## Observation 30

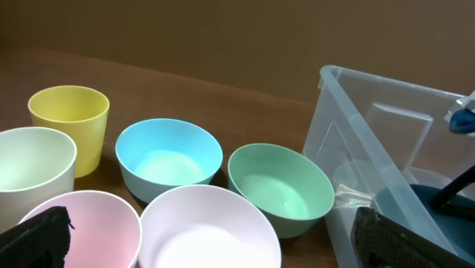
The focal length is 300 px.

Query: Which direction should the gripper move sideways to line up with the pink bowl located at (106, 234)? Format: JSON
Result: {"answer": "left"}
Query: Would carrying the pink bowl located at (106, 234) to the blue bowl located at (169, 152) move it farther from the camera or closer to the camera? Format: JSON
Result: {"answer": "farther"}
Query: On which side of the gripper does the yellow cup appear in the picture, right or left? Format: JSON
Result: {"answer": "left"}
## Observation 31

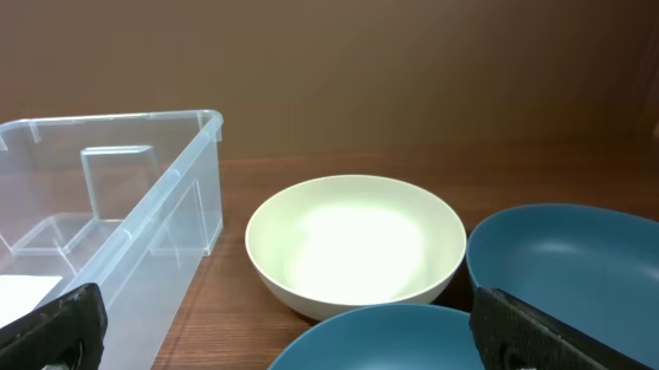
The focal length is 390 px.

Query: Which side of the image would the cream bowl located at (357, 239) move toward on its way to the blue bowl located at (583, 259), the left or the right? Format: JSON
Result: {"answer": "right"}
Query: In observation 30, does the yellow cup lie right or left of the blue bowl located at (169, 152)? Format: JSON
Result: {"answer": "left"}
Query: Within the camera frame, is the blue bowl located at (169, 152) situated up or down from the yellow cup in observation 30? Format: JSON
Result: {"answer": "down"}
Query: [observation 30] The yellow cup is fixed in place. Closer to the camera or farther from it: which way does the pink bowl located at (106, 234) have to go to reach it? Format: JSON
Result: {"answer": "farther"}
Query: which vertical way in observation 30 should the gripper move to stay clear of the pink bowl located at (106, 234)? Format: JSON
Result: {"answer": "up"}
